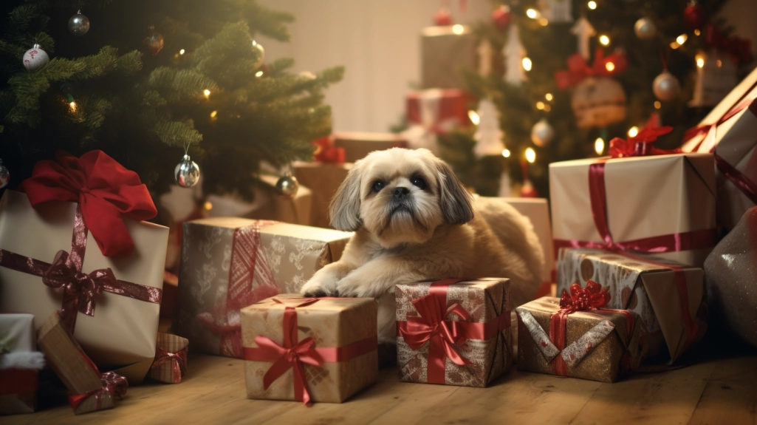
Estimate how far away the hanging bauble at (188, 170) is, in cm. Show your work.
Edges: (186, 154), (186, 188)
Real size: about 12.9 cm
Apparent size = 188 - 154 = 34 px
Focal length: about 640 px
Distance = focal length * real size / apparent size = 640 * 12.9 / 34 = 242.8 cm
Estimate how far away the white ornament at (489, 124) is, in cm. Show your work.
Edges: (484, 98), (490, 155)
Real size: about 38.7 cm
Apparent size = sqrt((490 - 484)^2 + (155 - 98)^2) = 57 px
Distance = focal length * real size / apparent size = 640 * 38.7 / 57 = 434.5 cm
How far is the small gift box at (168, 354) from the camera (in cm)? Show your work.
Edges: (175, 335), (164, 382)
Real size: about 17.1 cm
Apparent size = sqrt((175 - 164)^2 + (382 - 335)^2) = 48 px
Distance = focal length * real size / apparent size = 640 * 17.1 / 48 = 228.0 cm
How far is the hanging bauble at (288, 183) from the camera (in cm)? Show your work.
Edges: (279, 178), (296, 194)
Real size: about 11.1 cm
Apparent size = sqrt((296 - 279)^2 + (194 - 178)^2) = 23 px
Distance = focal length * real size / apparent size = 640 * 11.1 / 23 = 308.9 cm
